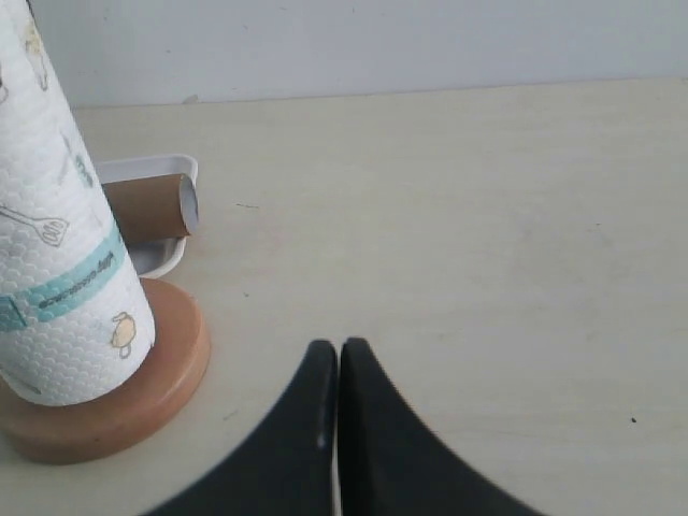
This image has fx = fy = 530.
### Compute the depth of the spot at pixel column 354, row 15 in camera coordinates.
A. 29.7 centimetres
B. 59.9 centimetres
B

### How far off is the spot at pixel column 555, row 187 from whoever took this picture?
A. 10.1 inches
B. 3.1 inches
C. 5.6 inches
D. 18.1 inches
D

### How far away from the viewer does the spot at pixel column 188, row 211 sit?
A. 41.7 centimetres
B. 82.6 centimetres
A

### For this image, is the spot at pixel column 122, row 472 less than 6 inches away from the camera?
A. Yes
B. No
B

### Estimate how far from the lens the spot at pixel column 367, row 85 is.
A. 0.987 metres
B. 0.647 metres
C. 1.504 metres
B

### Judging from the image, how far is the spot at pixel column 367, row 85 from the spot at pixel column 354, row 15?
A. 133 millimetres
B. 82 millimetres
B

